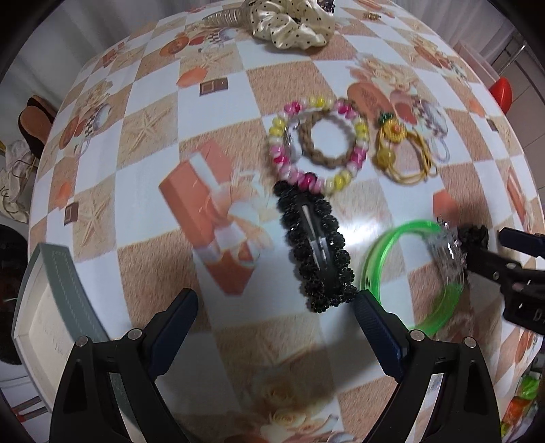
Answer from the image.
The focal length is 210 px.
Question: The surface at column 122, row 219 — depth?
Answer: 12.7 centimeters

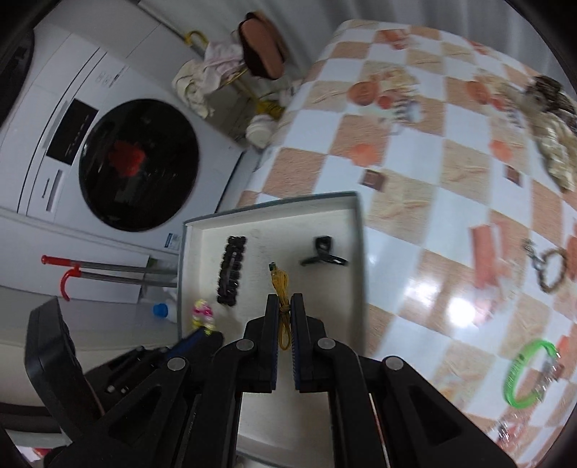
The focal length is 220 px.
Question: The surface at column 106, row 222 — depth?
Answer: 58.7 centimeters

